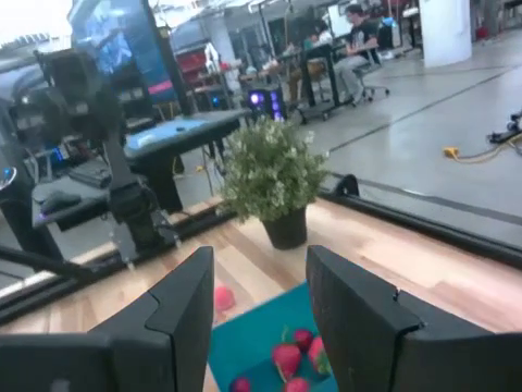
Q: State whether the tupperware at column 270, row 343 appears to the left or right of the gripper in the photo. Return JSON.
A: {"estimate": "right"}
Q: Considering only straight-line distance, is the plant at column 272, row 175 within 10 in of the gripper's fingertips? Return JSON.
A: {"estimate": false}
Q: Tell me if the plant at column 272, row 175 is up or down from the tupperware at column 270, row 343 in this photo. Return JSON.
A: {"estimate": "up"}
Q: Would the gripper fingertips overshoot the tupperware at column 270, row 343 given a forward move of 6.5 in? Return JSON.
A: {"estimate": false}
